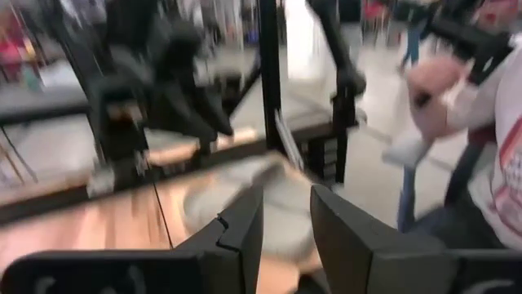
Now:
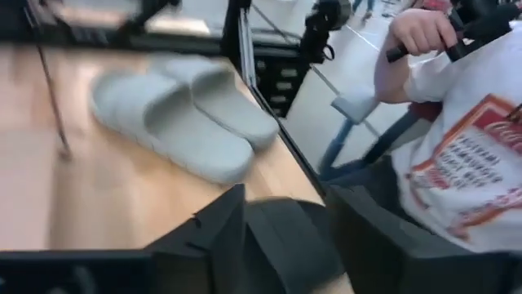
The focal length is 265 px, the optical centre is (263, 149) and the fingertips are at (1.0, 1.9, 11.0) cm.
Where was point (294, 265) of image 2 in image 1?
out of view
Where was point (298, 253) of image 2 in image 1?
out of view
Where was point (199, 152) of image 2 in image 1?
[268, 234]
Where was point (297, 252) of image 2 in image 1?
out of view
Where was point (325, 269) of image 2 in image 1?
out of view
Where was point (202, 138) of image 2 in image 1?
[269, 222]
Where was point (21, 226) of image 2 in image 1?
out of view
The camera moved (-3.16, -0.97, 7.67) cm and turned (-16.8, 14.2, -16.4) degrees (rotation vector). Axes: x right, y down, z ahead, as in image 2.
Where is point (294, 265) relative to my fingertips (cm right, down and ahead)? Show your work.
Match in image 1: out of view, so can't triangulate
Depth ≈ 23.7 cm
Right of the camera = (x − centre x) × depth ÷ focal length = (294 − 263) × 23.7 ÷ 265 = 2.8 cm
Down from the camera = (y − centre y) × depth ÷ focal length = (265 − 149) × 23.7 ÷ 265 = 10.4 cm
Offset = (right, down, depth) − fingertips = (2.8, 10.4, 23.7) − (1.0, 1.9, 11.0) = (1.8, 8.5, 12.7) cm
Is that point where the fingertips would close? no
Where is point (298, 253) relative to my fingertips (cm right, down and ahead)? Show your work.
Match in image 1: out of view, so can't triangulate
Depth ≈ 25.1 cm
Right of the camera = (x − centre x) × depth ÷ focal length = (298 − 263) × 25.1 ÷ 265 = 3.3 cm
Down from the camera = (y − centre y) × depth ÷ focal length = (253 − 149) × 25.1 ÷ 265 = 9.9 cm
Offset = (right, down, depth) − fingertips = (3.3, 9.9, 25.1) − (1.0, 1.9, 11.0) = (2.3, 8.0, 14.1) cm
Is that point where the fingertips would close? no
